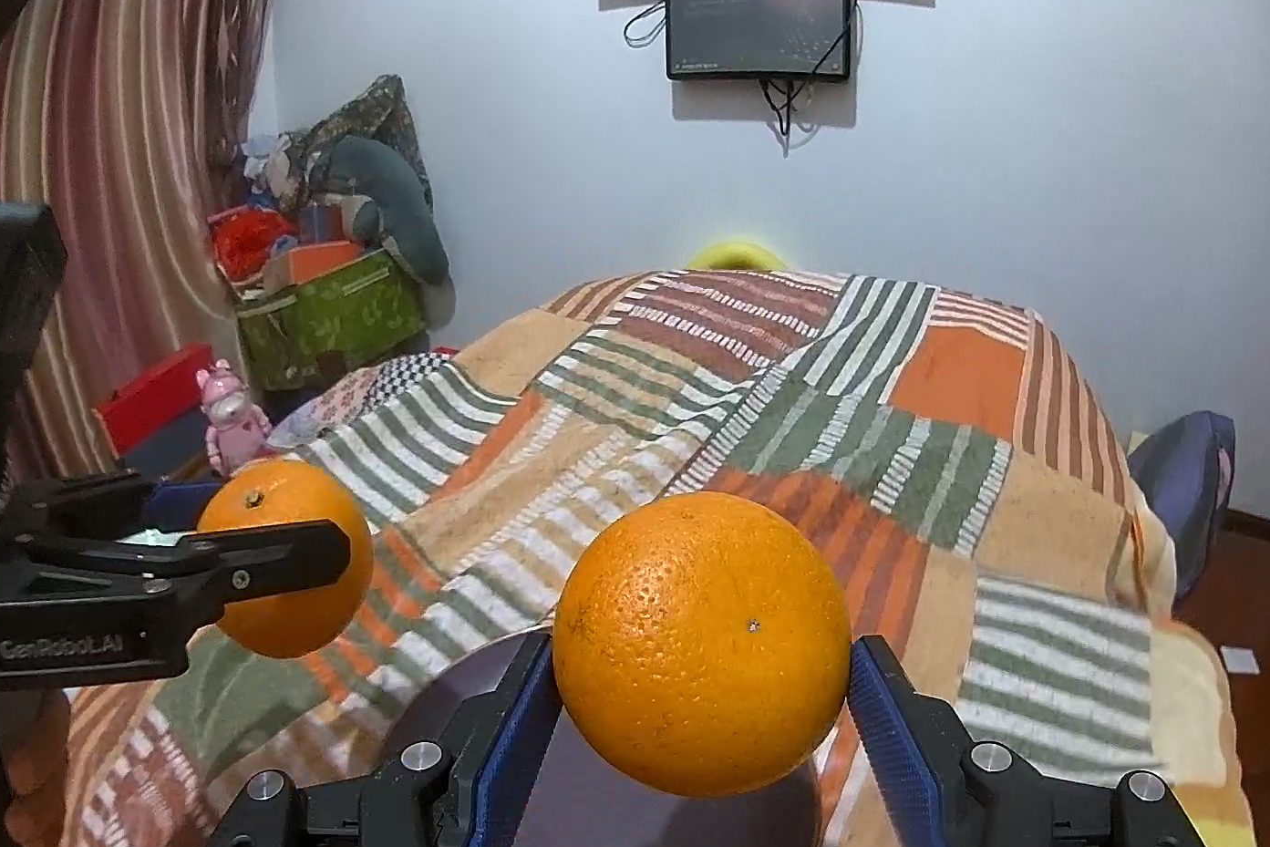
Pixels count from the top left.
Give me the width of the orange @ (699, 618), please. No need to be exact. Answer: 6 centimetres
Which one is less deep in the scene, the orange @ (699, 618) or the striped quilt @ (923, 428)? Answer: the orange
